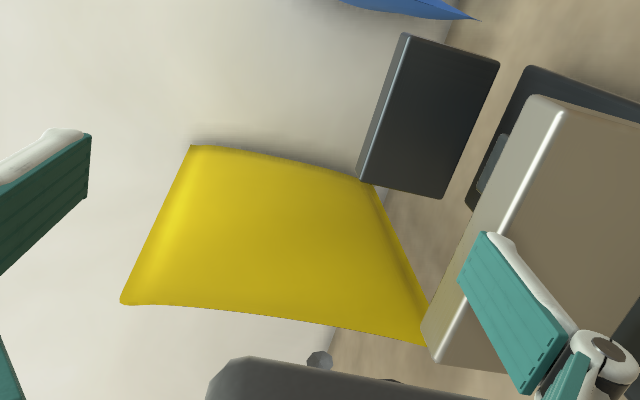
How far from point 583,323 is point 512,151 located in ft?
0.327

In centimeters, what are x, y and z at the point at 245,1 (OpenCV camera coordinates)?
(-10.8, -28.8, 66.8)

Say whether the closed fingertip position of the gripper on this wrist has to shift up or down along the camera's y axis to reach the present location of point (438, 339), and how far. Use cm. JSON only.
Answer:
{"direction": "down", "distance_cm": 6.7}

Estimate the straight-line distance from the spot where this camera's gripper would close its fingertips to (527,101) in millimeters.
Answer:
119

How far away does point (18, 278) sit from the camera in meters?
0.837

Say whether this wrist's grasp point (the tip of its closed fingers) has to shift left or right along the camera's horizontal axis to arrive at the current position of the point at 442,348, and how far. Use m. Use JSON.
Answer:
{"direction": "right", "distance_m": 0.073}

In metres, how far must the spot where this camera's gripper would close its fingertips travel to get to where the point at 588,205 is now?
0.132

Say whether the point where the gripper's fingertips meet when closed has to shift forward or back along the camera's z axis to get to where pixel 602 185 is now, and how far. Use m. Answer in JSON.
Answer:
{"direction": "forward", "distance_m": 0.026}

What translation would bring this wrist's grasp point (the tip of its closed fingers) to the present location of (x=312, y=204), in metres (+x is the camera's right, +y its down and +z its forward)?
(0.001, 0.001, 0.447)

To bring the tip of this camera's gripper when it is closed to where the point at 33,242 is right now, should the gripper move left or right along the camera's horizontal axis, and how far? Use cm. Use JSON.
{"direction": "left", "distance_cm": 7.1}

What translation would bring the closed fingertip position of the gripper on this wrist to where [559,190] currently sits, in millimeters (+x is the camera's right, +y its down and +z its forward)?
(113, -9, 25)

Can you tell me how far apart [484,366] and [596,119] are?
0.134 m

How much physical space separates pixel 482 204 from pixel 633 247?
71 millimetres

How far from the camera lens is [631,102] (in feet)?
1.003

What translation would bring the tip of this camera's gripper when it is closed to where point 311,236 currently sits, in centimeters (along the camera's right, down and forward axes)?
(0.1, 3.9, 37.5)

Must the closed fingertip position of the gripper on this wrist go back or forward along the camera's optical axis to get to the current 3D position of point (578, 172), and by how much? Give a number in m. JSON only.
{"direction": "forward", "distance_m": 0.022}

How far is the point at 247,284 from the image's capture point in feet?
1.482

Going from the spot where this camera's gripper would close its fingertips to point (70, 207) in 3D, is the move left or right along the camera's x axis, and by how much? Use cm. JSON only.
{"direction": "left", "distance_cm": 7.1}

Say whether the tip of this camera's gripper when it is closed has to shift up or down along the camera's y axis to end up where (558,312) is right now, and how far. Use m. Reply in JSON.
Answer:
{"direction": "down", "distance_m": 0.028}

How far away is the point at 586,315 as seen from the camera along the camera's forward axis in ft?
0.759
